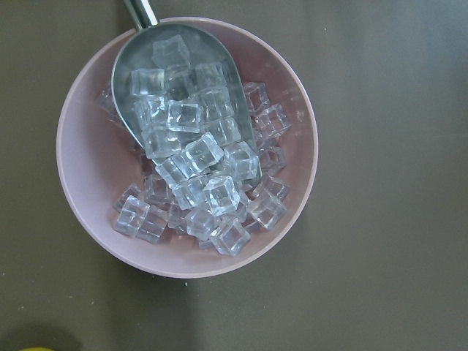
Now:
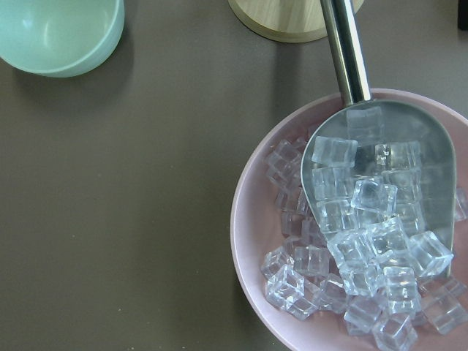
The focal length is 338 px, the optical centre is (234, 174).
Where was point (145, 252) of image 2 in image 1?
[18, 216]
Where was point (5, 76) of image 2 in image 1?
out of view
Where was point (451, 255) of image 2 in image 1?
[258, 157]
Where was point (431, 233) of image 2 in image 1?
[244, 143]
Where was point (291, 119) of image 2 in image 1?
[100, 56]
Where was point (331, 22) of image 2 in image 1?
out of view
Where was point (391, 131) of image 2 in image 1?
[193, 55]
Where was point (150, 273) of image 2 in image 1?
[27, 234]
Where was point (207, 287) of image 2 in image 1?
[84, 238]
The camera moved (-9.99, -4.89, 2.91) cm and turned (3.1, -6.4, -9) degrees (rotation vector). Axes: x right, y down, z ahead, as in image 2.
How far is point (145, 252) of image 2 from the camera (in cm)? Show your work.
Same point in image 1: (18, 216)
Lens distortion: small
Without the rotation = (18, 216) rotated by (-3.1, 6.4, 9) degrees = (62, 202)
Parallax in x = 62 - 145 = -83 px
Pixels from centre = 62 - 234 = -172 px
Depth = (focal length × move right - pixels from centre × move ahead) / parallax = (338 × (-9.99) - (-172) × 2.91) / (-83) = (-3376.62 - (-500.52)) / (-83) = -2876.1 / (-83) = 34.7 cm
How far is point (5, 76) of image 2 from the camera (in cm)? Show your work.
Same point in image 1: out of view, so can't triangulate
Depth ≈ 37.4 cm
